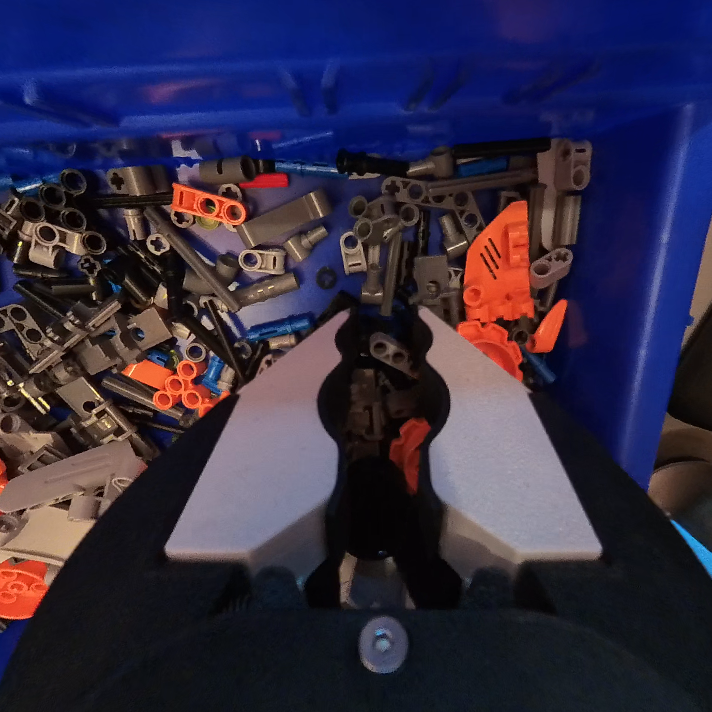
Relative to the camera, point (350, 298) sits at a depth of 0.15 m.
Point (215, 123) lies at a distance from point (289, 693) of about 0.10 m.
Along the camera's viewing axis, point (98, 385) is 0.16 m out.
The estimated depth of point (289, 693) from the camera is 0.05 m.
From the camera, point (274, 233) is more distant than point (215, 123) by 0.05 m.
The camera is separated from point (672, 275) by 0.11 m.
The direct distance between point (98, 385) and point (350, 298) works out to 0.10 m.
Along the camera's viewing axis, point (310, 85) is 0.08 m out.
